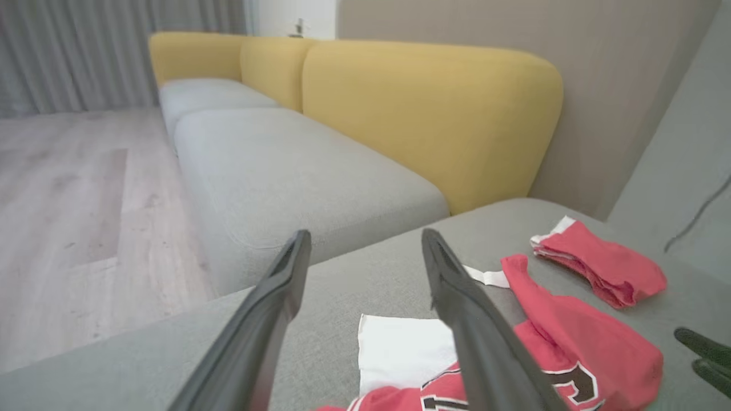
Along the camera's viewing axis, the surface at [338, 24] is 1565mm out.
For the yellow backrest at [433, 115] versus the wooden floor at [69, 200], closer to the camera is the yellow backrest.
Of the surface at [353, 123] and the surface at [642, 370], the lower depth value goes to the surface at [642, 370].
